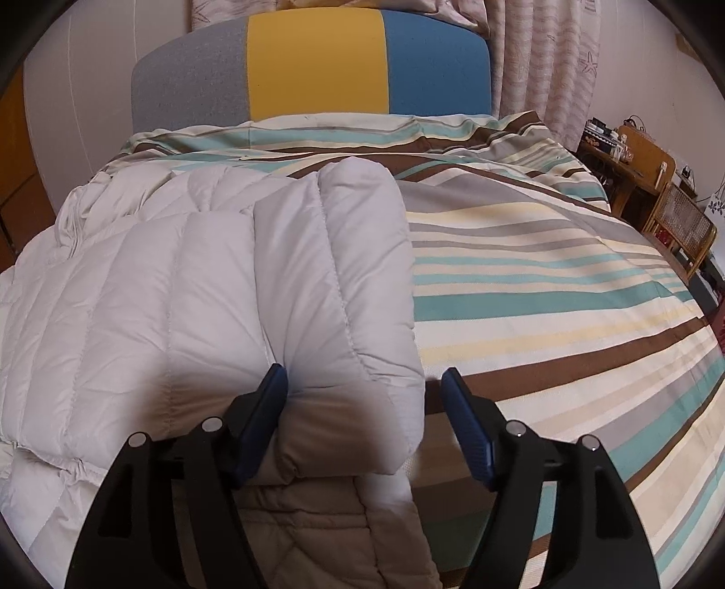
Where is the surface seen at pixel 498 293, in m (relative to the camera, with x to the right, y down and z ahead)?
(0.087, -0.007, 0.164)

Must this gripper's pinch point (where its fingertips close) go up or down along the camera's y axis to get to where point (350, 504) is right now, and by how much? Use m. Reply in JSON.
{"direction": "down", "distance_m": 0.037}

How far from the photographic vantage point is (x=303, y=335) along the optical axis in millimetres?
106

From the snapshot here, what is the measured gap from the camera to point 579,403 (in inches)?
4.45

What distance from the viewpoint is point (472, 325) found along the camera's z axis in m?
0.148

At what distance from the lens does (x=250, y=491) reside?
0.085m

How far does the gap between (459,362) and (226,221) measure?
0.145 meters

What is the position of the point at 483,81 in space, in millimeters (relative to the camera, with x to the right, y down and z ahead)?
(402, -734, 636)

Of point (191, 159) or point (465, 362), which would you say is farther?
point (191, 159)

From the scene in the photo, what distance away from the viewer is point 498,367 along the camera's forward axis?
0.429 ft

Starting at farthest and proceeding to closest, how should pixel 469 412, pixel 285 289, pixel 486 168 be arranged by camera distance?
pixel 486 168 → pixel 285 289 → pixel 469 412

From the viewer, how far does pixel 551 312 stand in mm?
156

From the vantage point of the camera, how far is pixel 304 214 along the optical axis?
0.417ft

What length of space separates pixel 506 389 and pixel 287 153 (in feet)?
1.923

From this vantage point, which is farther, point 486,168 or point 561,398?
point 486,168

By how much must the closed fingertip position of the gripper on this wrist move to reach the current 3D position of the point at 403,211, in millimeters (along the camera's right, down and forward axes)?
(20, -84, 7)

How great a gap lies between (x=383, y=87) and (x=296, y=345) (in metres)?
0.792

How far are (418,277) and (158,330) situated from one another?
144 millimetres

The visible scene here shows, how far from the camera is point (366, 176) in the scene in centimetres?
13.4

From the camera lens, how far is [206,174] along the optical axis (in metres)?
0.195

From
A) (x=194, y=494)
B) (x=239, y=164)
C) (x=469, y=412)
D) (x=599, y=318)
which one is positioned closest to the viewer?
(x=194, y=494)

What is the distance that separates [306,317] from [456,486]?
0.096m

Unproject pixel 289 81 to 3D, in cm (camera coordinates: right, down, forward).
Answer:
(-18.6, -57.9, 53.8)

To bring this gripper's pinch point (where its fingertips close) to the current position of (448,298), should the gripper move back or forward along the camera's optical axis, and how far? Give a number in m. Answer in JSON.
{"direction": "forward", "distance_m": 0.031}

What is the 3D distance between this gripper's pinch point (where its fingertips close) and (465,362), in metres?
0.052

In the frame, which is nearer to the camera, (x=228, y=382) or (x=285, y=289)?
(x=228, y=382)

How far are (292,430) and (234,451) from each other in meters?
0.026
